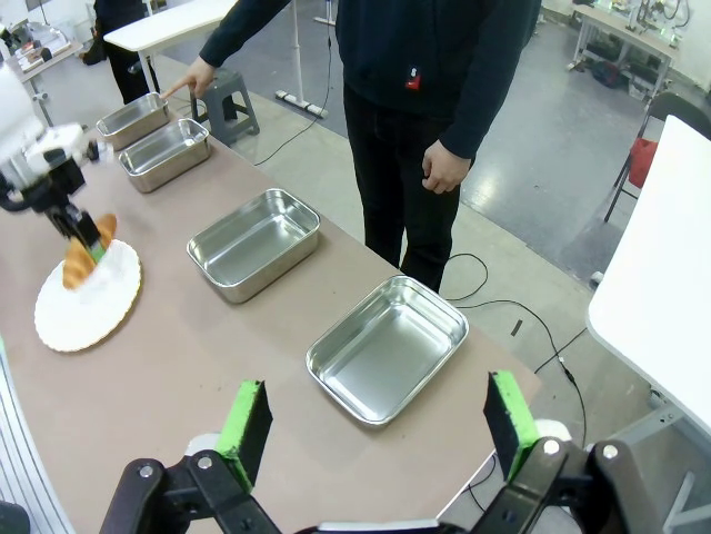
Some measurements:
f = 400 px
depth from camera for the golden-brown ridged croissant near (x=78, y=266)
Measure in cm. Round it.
About 52 centimeters from the camera.

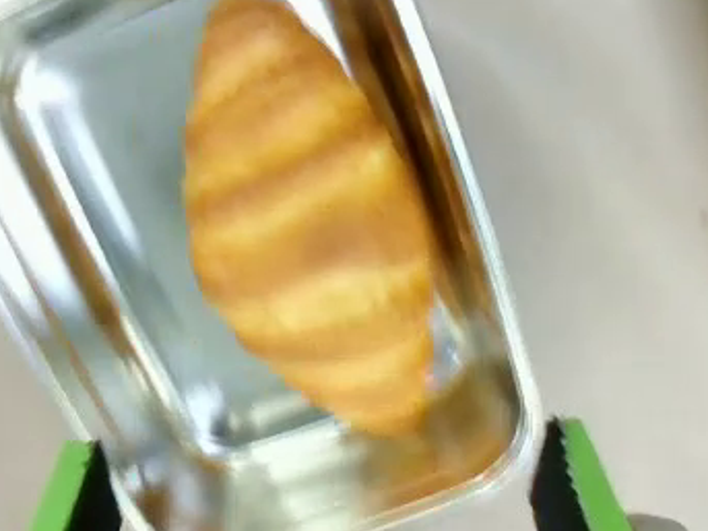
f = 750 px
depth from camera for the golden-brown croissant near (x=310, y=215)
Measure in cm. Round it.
About 18 centimeters from the camera.

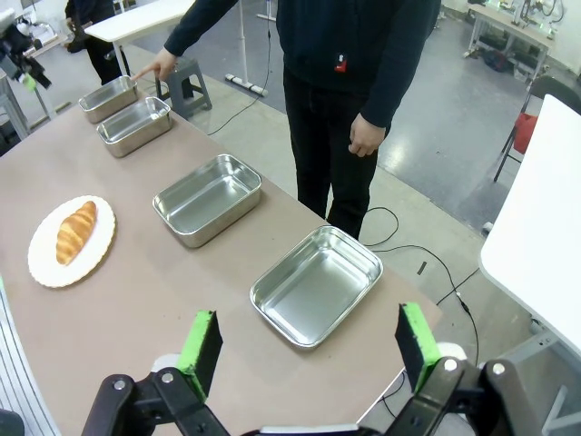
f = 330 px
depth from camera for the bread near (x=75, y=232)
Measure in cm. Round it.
About 54 centimeters from the camera.

